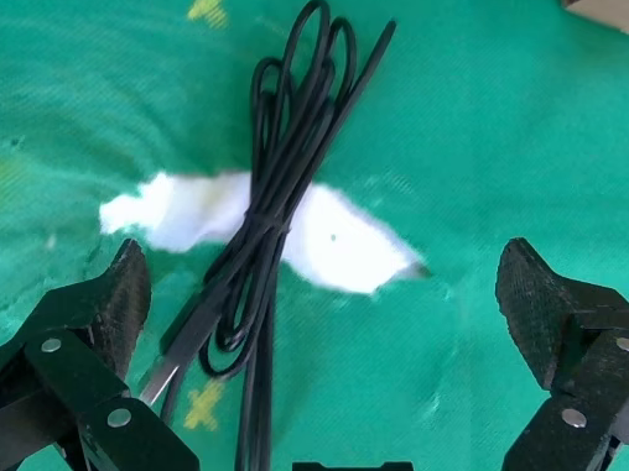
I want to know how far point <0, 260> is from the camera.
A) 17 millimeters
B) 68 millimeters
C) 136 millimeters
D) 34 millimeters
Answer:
C) 136 millimeters
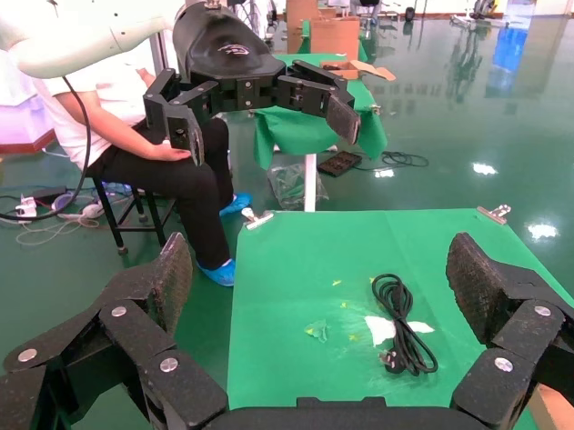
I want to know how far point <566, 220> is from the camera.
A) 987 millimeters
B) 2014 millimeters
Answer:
B) 2014 millimeters
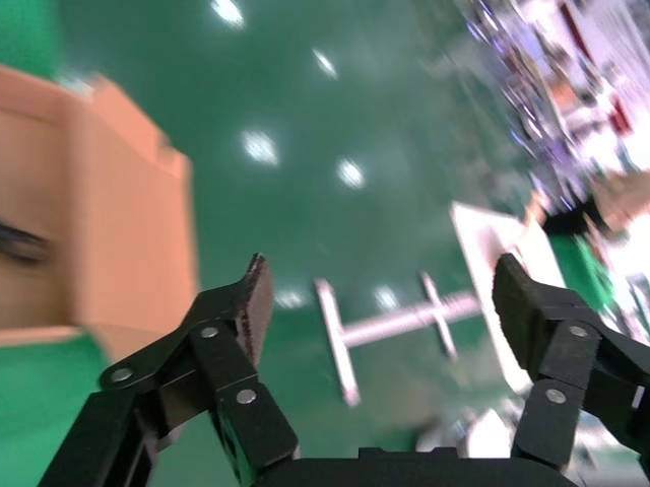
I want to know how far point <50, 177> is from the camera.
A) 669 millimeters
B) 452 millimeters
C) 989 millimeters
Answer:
B) 452 millimeters
